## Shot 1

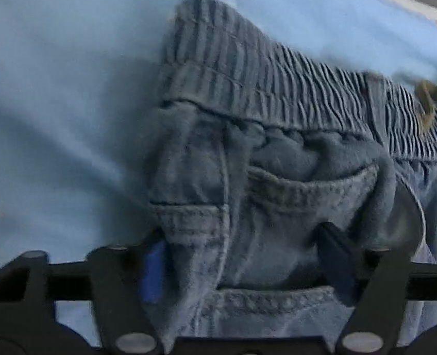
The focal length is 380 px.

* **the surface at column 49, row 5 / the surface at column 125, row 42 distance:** 4 centimetres
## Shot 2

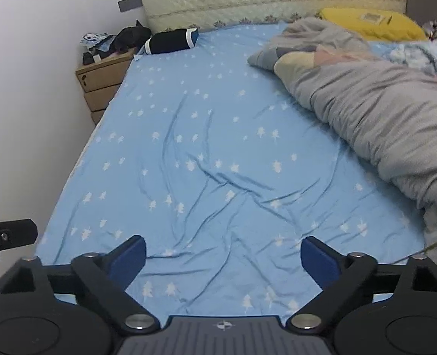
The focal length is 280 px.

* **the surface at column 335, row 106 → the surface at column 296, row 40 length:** 68 centimetres
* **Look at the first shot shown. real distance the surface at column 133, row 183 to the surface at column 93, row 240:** 3 centimetres
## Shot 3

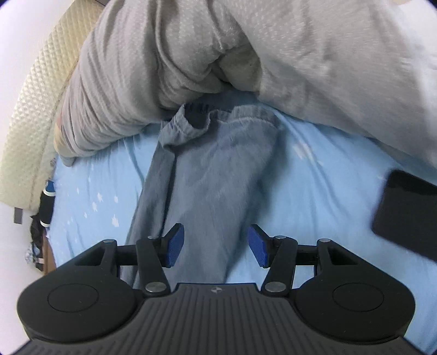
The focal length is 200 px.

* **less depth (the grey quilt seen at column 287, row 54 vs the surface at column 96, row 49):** The grey quilt seen at column 287, row 54
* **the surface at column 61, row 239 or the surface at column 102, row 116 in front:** The surface at column 102, row 116
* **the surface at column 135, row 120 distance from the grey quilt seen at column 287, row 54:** 28 centimetres
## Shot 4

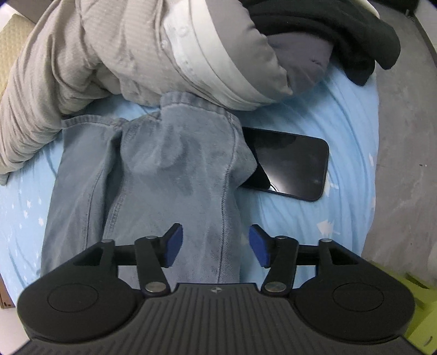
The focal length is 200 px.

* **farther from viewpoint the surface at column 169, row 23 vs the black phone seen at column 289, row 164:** The black phone seen at column 289, row 164
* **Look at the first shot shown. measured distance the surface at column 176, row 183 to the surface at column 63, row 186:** 6 centimetres
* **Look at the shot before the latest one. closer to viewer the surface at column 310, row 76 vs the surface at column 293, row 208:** The surface at column 310, row 76
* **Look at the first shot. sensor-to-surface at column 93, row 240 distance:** 17 centimetres
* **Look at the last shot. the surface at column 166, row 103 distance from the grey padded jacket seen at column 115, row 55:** 9 centimetres
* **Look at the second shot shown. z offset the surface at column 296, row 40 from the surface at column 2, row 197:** 22 centimetres
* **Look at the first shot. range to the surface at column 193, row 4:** 14 centimetres
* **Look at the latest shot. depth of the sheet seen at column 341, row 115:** 21 centimetres
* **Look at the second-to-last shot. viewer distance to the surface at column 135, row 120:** 32 centimetres
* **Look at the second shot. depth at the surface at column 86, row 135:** 168 centimetres
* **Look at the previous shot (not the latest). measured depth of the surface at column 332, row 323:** 4 centimetres
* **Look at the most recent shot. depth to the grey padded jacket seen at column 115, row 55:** 18 centimetres
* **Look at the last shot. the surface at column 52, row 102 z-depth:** 25 centimetres
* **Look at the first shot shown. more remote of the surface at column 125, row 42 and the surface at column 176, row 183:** The surface at column 125, row 42
